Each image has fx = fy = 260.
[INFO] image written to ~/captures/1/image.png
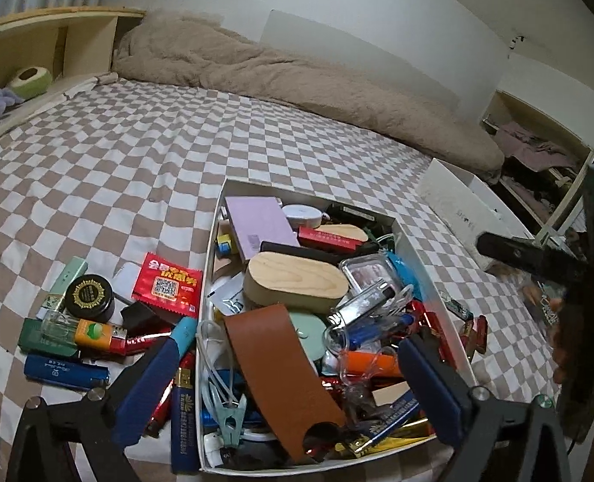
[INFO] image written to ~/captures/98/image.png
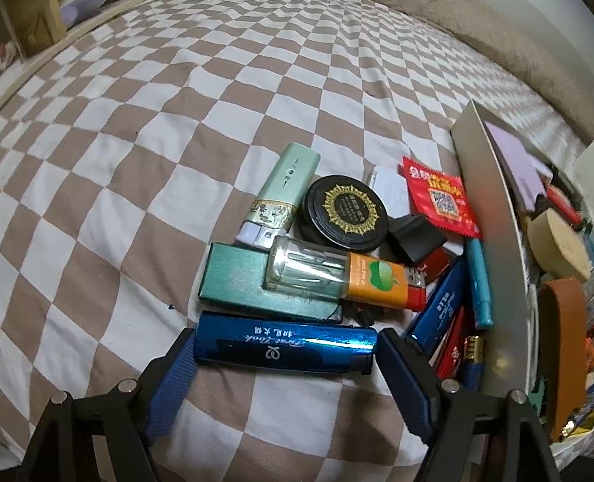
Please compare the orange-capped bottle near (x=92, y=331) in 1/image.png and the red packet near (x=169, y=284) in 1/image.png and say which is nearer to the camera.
orange-capped bottle
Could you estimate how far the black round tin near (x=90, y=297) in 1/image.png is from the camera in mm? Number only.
172
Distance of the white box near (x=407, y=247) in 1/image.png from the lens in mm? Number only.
365
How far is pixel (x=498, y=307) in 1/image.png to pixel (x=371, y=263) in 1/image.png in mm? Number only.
354
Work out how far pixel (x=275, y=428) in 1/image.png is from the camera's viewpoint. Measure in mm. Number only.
129
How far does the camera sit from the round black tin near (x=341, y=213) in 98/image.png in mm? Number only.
135
